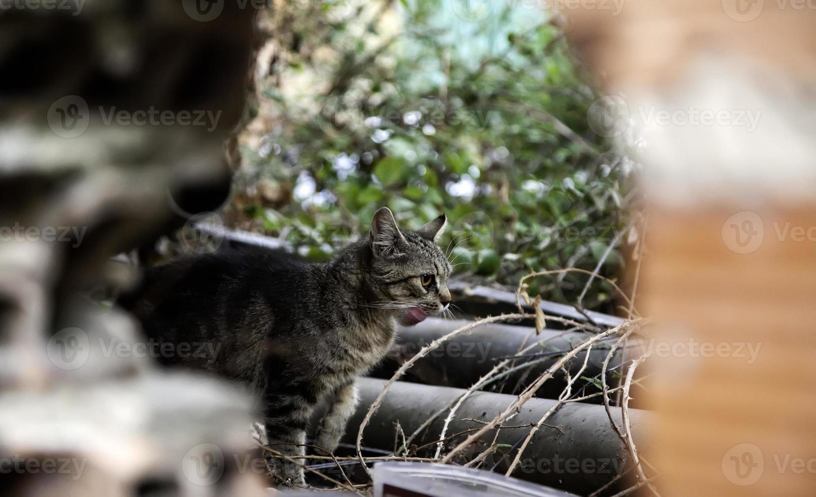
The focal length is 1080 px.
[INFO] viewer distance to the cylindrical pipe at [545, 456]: 1.12m.
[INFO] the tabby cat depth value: 1.38m.
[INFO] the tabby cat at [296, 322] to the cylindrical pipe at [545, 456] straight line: 0.41m.
